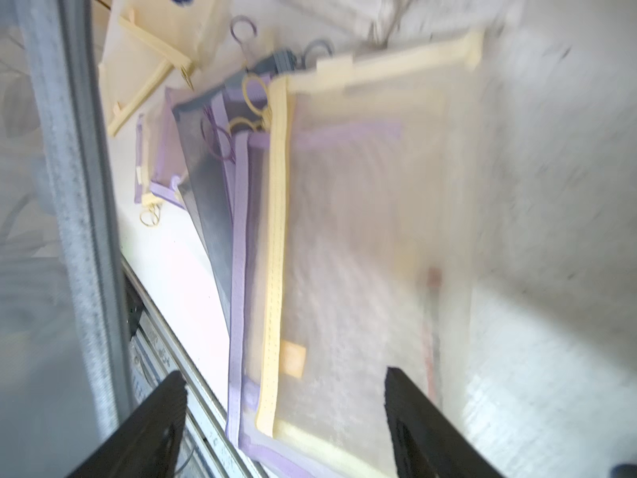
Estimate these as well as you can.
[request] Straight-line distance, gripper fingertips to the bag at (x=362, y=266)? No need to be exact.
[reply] 4 in
